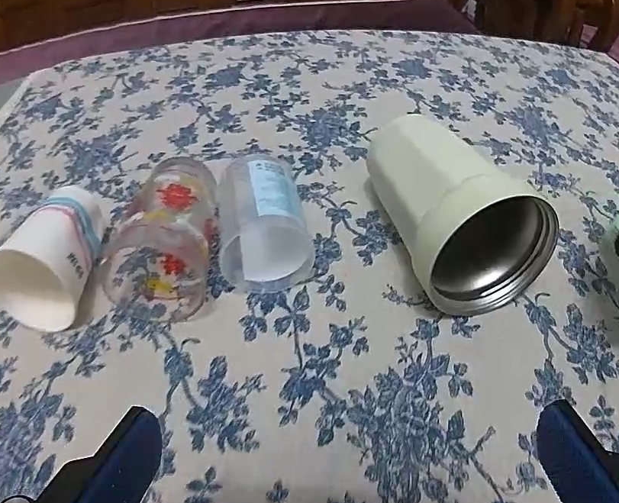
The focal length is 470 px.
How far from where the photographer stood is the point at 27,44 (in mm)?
1108

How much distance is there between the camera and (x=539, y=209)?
25.4 cm

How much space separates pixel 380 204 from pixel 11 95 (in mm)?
576

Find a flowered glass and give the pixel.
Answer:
(164, 243)

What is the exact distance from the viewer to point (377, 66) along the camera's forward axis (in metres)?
0.56

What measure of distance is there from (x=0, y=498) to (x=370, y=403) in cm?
22.6

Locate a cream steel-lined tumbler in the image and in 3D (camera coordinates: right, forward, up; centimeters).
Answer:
(453, 208), at (7.6, 24.0, 2.3)

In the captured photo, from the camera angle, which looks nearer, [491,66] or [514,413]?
[514,413]

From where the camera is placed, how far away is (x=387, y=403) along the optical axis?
0.808 ft

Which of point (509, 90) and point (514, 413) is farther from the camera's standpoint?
point (509, 90)

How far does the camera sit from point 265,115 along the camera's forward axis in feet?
1.52

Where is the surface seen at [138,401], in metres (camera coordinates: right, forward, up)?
(-0.100, 0.248, -0.084)

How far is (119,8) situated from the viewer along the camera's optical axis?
3.716 ft

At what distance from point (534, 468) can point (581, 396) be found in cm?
6.0

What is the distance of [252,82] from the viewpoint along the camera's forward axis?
1.726ft

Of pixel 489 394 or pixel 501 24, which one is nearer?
pixel 489 394

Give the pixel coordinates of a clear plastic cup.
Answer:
[263, 224]

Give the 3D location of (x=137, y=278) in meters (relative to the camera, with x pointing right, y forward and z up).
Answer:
(-0.119, 0.310, -0.017)

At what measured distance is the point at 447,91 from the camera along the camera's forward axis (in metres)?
0.51

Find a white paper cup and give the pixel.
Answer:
[46,266]
